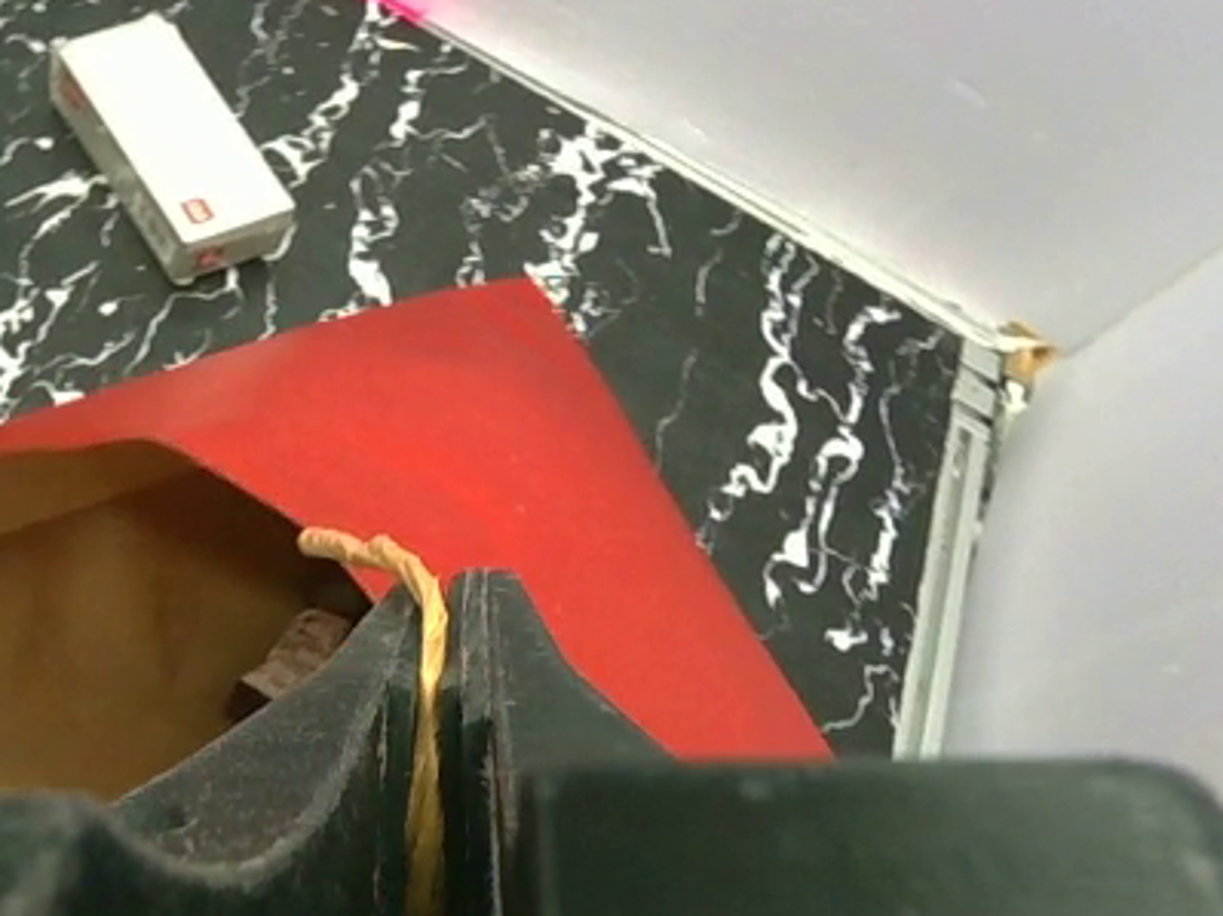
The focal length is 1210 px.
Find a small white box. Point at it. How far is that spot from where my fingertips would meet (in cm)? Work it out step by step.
Where the fingertips would meet: at (448, 592), depth: about 14.9 cm
Small white box: at (209, 206), depth: about 51.3 cm
Ahead = object depth - fingertip depth = 51.3 - 14.9 = 36.4 cm
Right of the fingertips: about -12.1 cm
Down from the fingertips: about -12.3 cm
Distance = sqrt(ahead^2 + right^2 + down^2) = sqrt(36.4^2 + (-12.1)^2 + (-12.3)^2) = 40.3 cm
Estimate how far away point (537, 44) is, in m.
0.671
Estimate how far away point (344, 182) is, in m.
0.591
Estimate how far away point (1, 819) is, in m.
0.035
